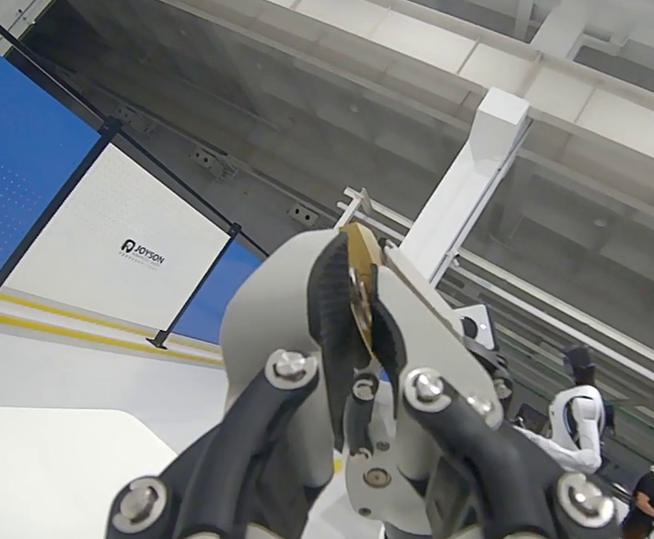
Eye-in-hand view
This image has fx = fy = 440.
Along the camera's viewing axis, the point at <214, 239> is 3.5 m out.
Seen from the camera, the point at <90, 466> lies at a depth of 0.5 m.
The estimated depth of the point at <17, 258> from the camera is 2.4 m.
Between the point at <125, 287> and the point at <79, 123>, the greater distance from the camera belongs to the point at <125, 287>.
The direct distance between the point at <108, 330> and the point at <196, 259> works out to 0.8 m.
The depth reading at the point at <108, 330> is 3.1 m.
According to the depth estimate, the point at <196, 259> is 3.5 m from the camera.
